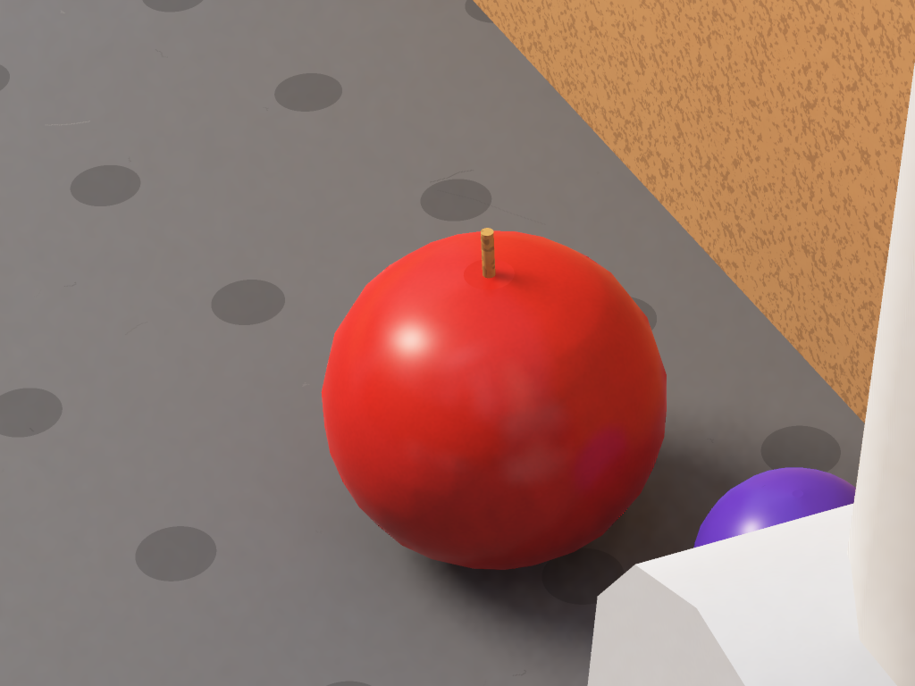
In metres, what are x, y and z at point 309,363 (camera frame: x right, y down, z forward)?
(-0.032, 0.005, 0.695)

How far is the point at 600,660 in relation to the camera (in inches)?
18.11

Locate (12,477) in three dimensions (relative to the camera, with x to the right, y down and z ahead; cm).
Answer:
(-9.3, 2.8, 67.0)

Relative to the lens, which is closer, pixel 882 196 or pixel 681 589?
pixel 681 589

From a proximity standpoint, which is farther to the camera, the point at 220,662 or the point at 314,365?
the point at 314,365

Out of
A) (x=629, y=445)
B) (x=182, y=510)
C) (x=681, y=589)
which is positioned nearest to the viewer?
(x=681, y=589)

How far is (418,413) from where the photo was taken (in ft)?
1.979

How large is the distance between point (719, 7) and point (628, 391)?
0.104 m

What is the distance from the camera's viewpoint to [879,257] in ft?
2.105

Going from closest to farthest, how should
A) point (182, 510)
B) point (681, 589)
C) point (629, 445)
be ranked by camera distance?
point (681, 589), point (629, 445), point (182, 510)

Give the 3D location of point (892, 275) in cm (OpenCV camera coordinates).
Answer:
(5.1, -0.8, 37.5)

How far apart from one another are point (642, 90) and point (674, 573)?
0.315 metres

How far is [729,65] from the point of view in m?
0.679

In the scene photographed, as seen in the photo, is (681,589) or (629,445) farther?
(629,445)

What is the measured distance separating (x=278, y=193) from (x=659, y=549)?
0.151 m

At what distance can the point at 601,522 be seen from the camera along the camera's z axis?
2.037ft

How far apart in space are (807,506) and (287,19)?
26.1 centimetres

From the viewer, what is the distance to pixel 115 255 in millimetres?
729

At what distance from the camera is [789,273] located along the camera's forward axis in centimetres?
68.3

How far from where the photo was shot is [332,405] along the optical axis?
62.1 cm

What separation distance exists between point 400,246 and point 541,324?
12.6cm

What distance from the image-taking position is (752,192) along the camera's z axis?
688 millimetres
